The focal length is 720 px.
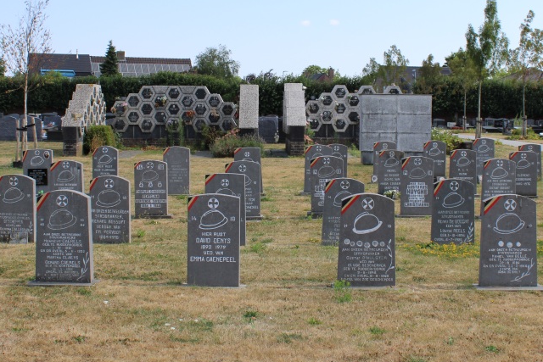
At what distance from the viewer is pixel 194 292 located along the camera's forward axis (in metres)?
7.38

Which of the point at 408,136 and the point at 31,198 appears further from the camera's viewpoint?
the point at 408,136

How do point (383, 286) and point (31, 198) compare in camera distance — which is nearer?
point (383, 286)

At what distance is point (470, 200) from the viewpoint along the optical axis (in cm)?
997

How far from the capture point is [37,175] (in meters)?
12.0

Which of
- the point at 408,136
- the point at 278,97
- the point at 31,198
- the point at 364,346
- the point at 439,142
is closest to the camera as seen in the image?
the point at 364,346

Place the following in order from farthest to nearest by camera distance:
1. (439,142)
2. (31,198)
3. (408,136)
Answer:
(408,136), (439,142), (31,198)

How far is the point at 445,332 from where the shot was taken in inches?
236

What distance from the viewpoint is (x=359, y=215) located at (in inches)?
304

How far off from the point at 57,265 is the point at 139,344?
7.71ft

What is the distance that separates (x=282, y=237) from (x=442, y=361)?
564cm

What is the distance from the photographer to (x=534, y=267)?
765cm

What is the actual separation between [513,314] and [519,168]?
9104mm

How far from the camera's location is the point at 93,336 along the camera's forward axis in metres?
5.90

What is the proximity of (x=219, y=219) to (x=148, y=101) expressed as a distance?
21.4 metres

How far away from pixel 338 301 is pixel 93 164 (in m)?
10.1

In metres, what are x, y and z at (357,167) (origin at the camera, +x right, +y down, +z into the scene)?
(2.58, -0.41, 21.69)

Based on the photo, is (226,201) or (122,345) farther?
(226,201)

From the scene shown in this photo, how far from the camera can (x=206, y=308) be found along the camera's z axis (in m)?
6.74

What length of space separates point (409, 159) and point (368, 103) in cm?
1118

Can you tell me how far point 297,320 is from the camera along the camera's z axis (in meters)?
6.40

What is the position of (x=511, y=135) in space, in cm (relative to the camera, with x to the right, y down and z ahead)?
(1216, -233, 3657)

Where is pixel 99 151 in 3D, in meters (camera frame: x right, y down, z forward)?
(-3.71, -0.64, 15.68)
